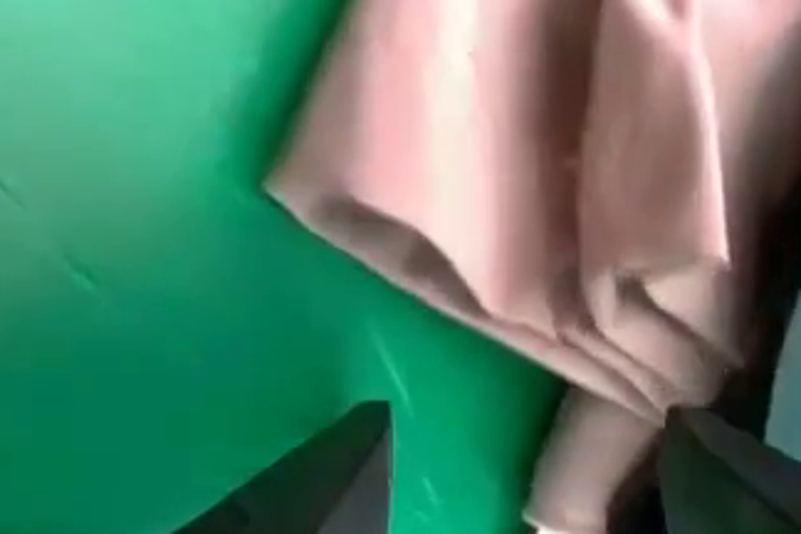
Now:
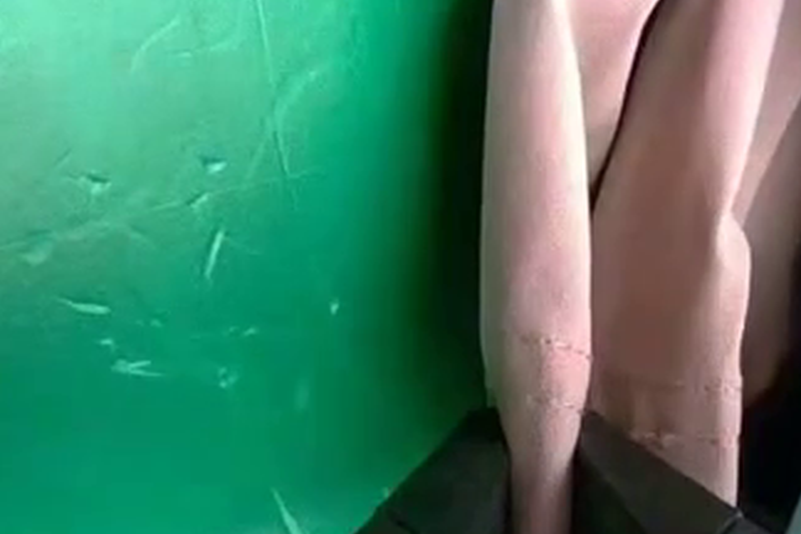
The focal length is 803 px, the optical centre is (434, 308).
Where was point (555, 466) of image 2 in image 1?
moved
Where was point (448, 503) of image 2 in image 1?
on the gripper
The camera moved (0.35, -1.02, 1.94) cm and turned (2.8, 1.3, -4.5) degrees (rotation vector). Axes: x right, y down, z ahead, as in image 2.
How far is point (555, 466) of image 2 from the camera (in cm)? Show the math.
In image 1: it moved, so can't triangulate
Depth by eye ≈ 8.9 cm
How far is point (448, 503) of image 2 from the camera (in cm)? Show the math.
In image 1: it moves with the camera, so can't triangulate
Depth by eye ≈ 7.6 cm
